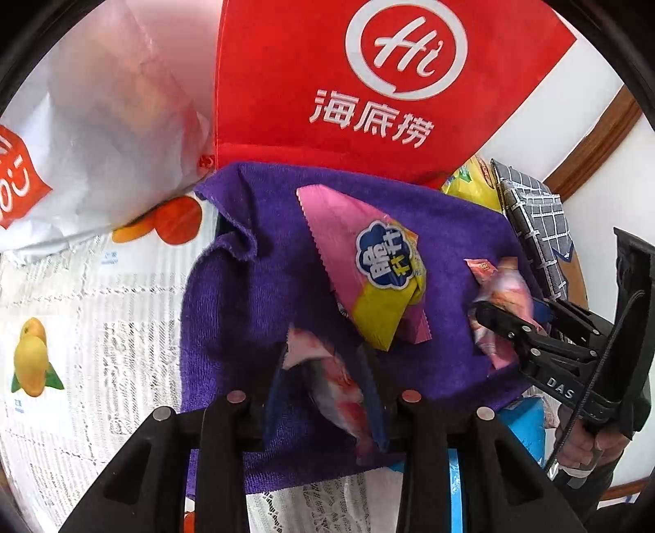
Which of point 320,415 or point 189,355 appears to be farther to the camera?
point 320,415

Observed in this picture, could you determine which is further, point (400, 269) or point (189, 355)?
point (400, 269)

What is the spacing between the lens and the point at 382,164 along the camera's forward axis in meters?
0.19

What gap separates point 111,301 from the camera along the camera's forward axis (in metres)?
0.13

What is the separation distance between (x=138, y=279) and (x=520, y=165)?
0.63 meters

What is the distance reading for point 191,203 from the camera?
0.600ft

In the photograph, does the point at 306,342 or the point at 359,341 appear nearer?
the point at 306,342

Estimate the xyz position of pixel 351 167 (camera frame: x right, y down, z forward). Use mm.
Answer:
(24, -98, 194)

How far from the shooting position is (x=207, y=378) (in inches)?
4.01

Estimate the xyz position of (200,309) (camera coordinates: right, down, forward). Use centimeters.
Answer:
(-6.0, 1.2, 11.3)

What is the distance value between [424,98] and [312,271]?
15.6cm

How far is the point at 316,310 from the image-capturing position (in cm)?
17.3

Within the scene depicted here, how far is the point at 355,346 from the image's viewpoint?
16.9cm

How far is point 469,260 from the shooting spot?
242mm

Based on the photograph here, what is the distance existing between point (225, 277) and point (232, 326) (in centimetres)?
2.8

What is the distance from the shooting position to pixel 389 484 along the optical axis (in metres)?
0.13

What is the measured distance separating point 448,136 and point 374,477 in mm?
266
